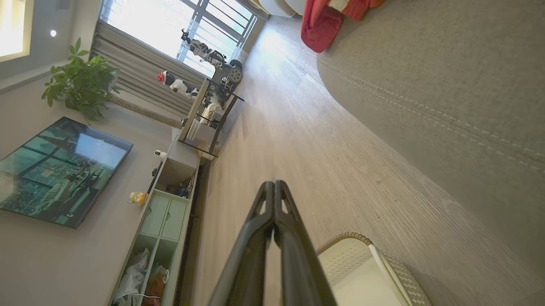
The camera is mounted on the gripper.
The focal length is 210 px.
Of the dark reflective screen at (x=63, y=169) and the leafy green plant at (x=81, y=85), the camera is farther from the leafy green plant.
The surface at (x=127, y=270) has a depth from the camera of 1.38 m.
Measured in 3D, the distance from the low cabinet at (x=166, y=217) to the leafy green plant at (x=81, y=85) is 2.60 m.
